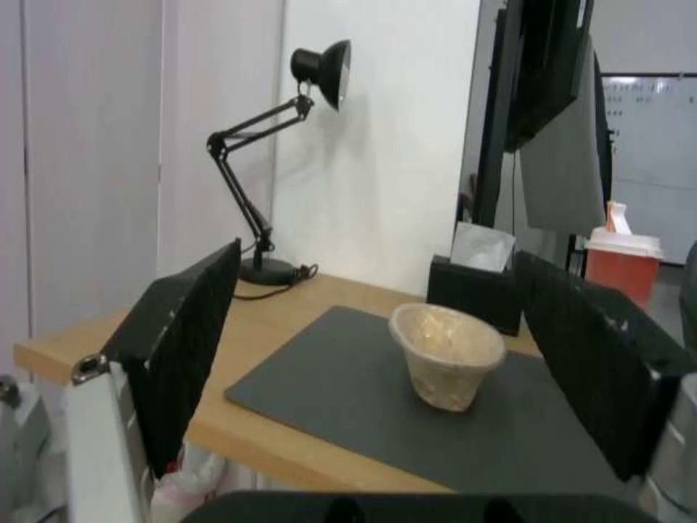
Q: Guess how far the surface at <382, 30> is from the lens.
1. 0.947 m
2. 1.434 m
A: 1.
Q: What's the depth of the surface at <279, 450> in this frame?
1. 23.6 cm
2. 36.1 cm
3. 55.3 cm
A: 2.
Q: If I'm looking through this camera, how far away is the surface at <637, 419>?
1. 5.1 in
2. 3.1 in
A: 2.
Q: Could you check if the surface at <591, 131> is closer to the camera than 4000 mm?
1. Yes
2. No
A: 1.
